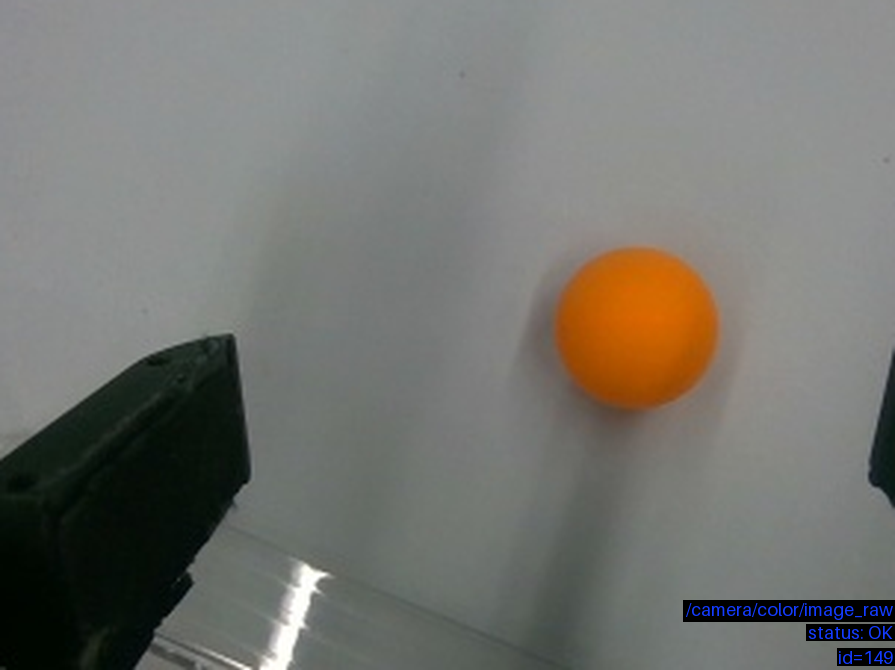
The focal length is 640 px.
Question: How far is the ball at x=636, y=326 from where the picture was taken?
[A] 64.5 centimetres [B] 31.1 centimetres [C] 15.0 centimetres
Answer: [C]

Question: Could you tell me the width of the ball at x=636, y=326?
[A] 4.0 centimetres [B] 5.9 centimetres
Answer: [A]

